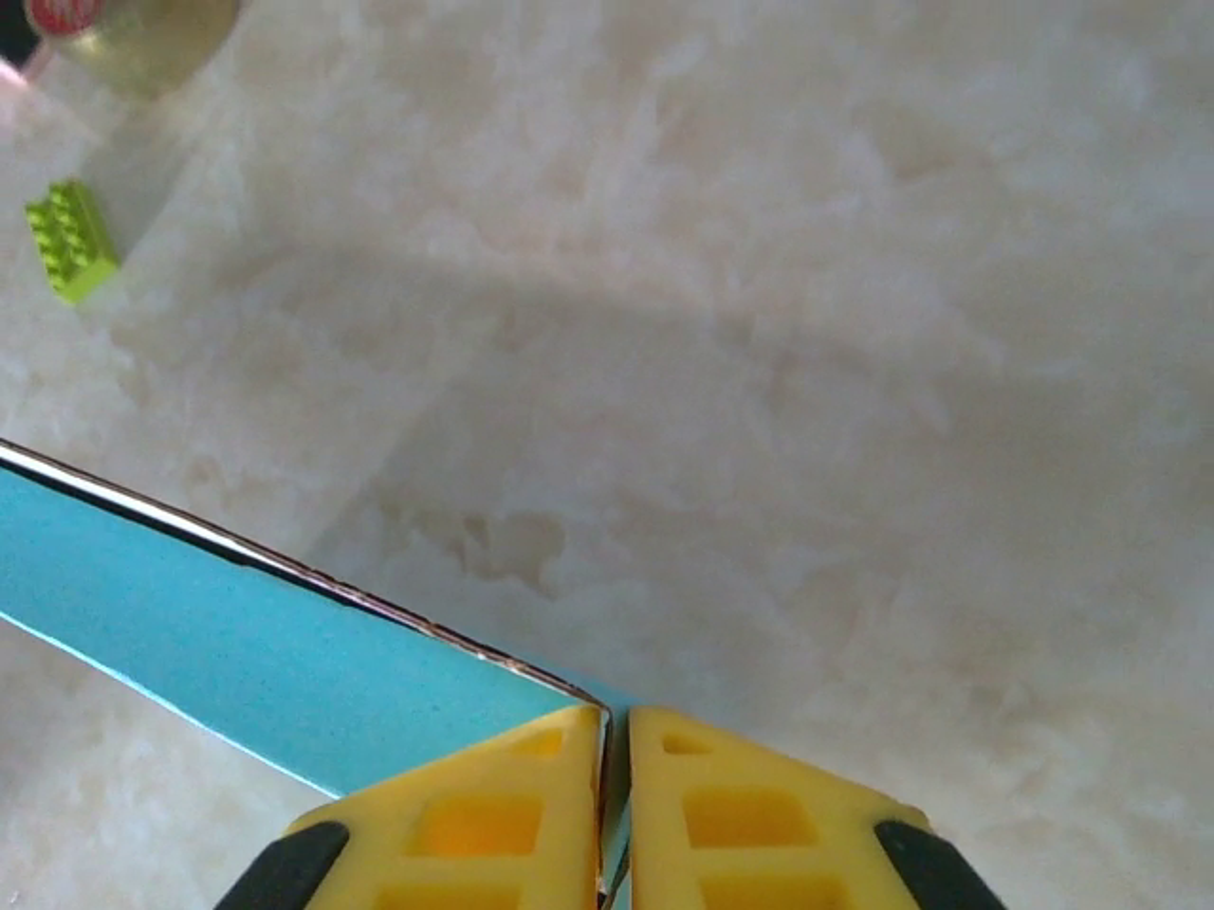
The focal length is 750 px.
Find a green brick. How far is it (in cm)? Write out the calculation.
Position in the image: (74, 239)
Endpoints: (39, 253), (106, 226)
Size in the image = sqrt((106 - 39)^2 + (253 - 226)^2) = 72 px
Physical size: about 3.4 cm
Distance = focal length * physical size / size in the image = 750 * 3.4 / 72 = 35.4 cm
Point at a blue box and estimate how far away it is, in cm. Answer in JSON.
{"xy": [228, 647], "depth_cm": 12.0}
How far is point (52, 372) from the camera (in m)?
0.356
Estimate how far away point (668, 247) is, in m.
0.276
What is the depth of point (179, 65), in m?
0.381
